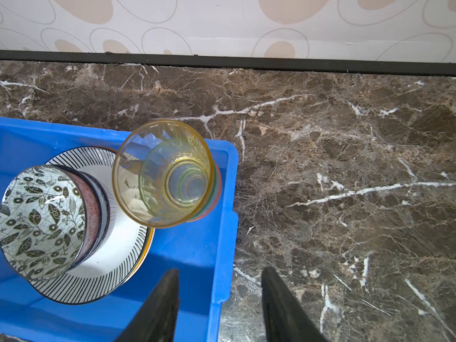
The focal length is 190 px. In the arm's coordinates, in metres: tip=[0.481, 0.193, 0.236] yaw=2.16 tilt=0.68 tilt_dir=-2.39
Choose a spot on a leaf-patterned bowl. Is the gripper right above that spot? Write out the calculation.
Leaf-patterned bowl: at (50, 214)
Going straight down, the gripper lands at: (232, 241)
Offset right in the picture: about -0.240 m
Offset up in the picture: about 0.028 m
Picture right, in the arm's axes = (cos(yaw), sin(yaw)) = (cos(2.16), sin(2.16)) = (-0.556, 0.831)
Picture up, in the arm's axes = (-sin(yaw), cos(yaw)) = (-0.831, -0.556)
Move = offset right * picture right + offset up * picture up = -0.240 * (-0.556, 0.831) + 0.028 * (-0.831, -0.556) = (0.110, -0.215) m
New position = tip + move = (0.481, 0.193) + (0.110, -0.215) = (0.591, -0.022) m
Distance to move = sqrt(0.110^2 + (-0.215)^2) = 0.242 m
Lined up (within 0.02 m)? 0.242 >= 0.02, so no
